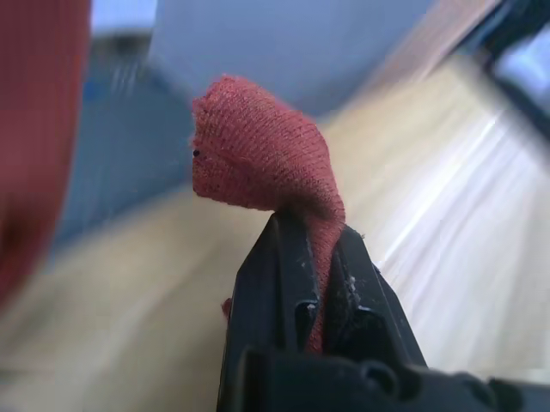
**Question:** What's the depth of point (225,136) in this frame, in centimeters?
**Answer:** About 7.2 centimeters from the camera.

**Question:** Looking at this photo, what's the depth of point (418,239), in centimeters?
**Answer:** I'd say 21.4 centimeters.

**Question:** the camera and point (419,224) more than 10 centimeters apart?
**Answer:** yes

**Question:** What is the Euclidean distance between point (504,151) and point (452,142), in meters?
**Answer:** Straight line: 0.063 meters.

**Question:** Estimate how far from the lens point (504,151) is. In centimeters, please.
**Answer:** I'd estimate 31.0 centimeters.

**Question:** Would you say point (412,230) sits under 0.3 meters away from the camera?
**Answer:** yes

